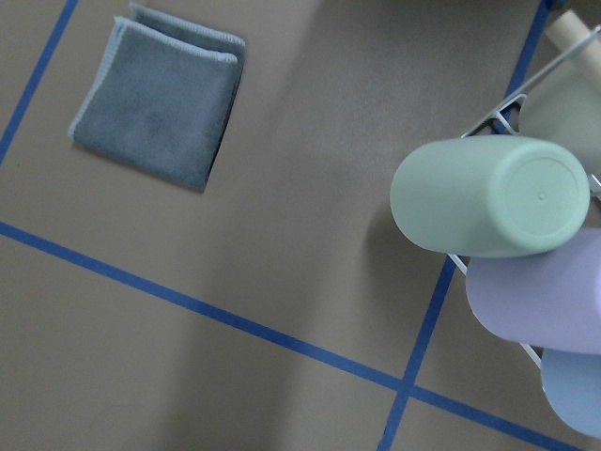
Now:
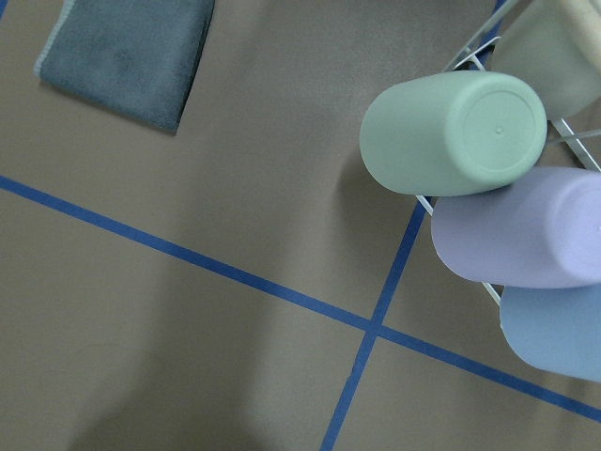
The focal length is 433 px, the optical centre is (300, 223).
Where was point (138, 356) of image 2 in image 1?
[162, 419]
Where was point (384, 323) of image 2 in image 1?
[416, 383]
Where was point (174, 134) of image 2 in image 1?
[202, 192]
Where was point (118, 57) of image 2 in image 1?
[150, 119]
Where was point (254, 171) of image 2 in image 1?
[281, 227]
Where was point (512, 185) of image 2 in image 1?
[556, 250]
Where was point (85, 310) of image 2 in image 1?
[110, 370]
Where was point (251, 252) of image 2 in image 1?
[278, 309]
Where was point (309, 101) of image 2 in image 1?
[335, 158]
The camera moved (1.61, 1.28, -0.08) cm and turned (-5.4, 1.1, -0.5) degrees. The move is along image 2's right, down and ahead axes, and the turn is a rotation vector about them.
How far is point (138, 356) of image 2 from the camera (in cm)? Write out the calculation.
Match in image 1: (162, 419)
Lens distortion: small
Without the rotation = (162, 419) rotated by (5.4, -1.1, 0.5) degrees = (157, 372)
Parallax in x = 157 - 138 = 19 px
Pixels from centre = 157 - 300 = -143 px
Depth = (focal length * move right - pixels from centre * move ahead) / parallax = (433 * 1.61 - (-143) * (-0.08)) / 19 = (697.13 - 11.44) / 19 = 685.69 / 19 = 36.1 cm
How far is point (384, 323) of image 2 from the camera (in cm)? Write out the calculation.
Match in image 1: (416, 383)
Lens distortion: small
Without the rotation = (416, 383) rotated by (5.4, -1.1, 0.5) degrees = (403, 338)
Parallax in x = 403 - 384 = 19 px
Pixels from centre = 403 - 300 = 103 px
Depth = (focal length * move right - pixels from centre * move ahead) / parallax = (433 * 1.61 - 103 * (-0.08)) / 19 = (697.13 - (-8.24)) / 19 = 705.37 / 19 = 37.1 cm
